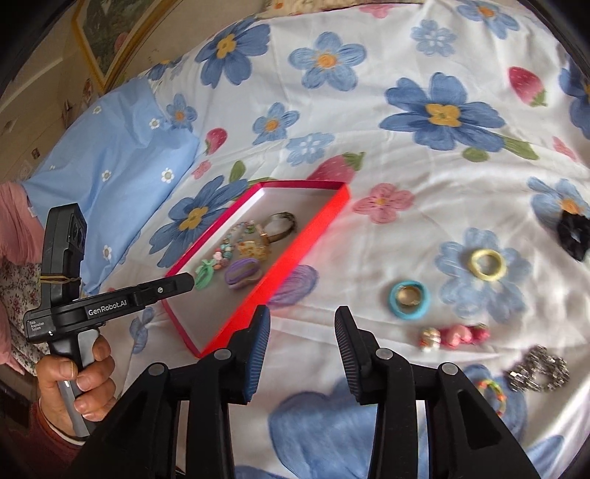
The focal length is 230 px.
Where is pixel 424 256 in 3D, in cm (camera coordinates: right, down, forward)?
(12.8, 0.4, 20.8)

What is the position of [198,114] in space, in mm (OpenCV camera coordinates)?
(-347, -475, 622)

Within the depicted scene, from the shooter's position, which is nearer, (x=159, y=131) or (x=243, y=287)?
(x=243, y=287)

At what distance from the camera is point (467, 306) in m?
0.156

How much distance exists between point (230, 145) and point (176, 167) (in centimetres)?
20.6

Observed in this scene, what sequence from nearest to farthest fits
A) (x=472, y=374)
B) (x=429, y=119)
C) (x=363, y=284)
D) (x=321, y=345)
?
1. (x=472, y=374)
2. (x=321, y=345)
3. (x=363, y=284)
4. (x=429, y=119)

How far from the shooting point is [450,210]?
225 mm

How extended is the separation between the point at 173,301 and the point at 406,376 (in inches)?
14.26

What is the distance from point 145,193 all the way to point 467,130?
863mm

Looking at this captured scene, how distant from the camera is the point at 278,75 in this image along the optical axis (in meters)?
0.449

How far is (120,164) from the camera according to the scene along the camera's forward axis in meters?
0.614

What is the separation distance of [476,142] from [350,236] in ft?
1.030

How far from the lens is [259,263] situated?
0.287m

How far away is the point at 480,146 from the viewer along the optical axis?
0.271 meters

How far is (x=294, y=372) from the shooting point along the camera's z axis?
0.574 ft

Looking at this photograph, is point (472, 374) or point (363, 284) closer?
point (472, 374)

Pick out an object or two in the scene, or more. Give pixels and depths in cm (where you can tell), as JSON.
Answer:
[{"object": "box", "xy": [295, 254], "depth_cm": 26.0}, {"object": "bedsheet", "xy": [368, 122], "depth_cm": 42.6}, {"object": "blue hair tie", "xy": [409, 297]}, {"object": "yellow hair tie", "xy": [488, 264]}]

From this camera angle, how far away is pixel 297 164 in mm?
468
